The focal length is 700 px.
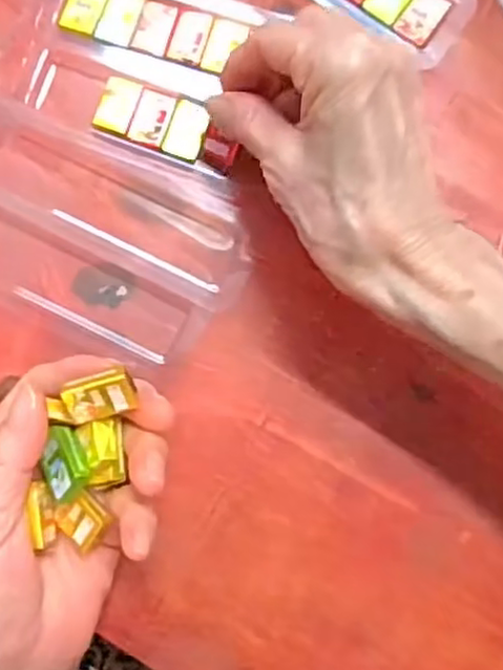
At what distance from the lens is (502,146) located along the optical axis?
0.339 m

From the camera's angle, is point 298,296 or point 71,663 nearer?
point 71,663

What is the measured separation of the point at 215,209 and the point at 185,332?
5.8cm

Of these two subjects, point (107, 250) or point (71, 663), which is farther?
point (107, 250)

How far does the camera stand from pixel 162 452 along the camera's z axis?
256mm

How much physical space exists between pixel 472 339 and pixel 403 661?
15.0 cm

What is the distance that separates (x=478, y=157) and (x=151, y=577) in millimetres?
241

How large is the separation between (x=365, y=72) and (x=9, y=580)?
0.706 feet

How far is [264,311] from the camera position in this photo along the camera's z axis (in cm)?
31.6

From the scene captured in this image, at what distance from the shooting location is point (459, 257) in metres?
0.253

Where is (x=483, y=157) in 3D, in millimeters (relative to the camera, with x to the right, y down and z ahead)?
(106, -83, 336)

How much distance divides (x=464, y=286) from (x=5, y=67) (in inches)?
8.96

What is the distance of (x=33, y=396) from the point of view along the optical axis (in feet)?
0.782

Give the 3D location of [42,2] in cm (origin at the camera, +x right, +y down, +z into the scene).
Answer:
(-10.0, -16.0, 31.8)

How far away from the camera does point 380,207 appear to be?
0.794ft

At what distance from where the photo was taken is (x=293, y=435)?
1.023ft

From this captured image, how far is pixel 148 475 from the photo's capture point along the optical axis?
246mm

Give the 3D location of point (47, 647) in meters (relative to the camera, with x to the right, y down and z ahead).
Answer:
(-0.077, 0.117, 0.259)

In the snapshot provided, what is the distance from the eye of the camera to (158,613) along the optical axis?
30.3 centimetres

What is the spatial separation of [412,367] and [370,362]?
0.018 metres
